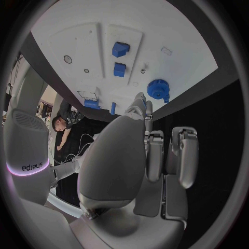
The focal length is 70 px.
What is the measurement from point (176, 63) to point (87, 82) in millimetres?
233

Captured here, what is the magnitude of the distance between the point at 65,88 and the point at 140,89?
294 millimetres

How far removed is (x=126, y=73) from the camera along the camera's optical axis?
0.452ft

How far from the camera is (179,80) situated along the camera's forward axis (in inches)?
4.90

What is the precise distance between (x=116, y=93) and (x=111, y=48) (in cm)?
13.4

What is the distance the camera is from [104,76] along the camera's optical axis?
0.160 meters

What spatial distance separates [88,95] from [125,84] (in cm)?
13.3

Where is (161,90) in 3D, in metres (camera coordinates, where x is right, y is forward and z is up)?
(0.089, 0.149, 0.069)

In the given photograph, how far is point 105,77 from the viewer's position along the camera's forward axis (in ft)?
0.534

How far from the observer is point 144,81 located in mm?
161

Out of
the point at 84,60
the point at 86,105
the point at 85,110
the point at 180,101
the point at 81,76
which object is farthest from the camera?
the point at 85,110

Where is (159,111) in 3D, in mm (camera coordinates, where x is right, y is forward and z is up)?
(171, 322, 53)

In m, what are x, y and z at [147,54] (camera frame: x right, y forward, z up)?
(0.039, 0.097, 0.102)

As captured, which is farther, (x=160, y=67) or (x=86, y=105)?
(x=86, y=105)

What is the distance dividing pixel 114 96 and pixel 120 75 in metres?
0.113

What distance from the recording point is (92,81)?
17.8cm

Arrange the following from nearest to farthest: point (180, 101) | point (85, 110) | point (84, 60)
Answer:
point (84, 60)
point (180, 101)
point (85, 110)

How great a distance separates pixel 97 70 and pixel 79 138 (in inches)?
60.06

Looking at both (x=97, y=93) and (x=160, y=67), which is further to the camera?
(x=97, y=93)

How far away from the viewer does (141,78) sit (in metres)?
0.154

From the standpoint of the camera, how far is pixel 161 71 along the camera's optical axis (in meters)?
0.123

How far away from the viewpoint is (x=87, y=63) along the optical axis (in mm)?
112

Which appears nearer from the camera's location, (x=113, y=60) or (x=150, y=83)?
(x=113, y=60)
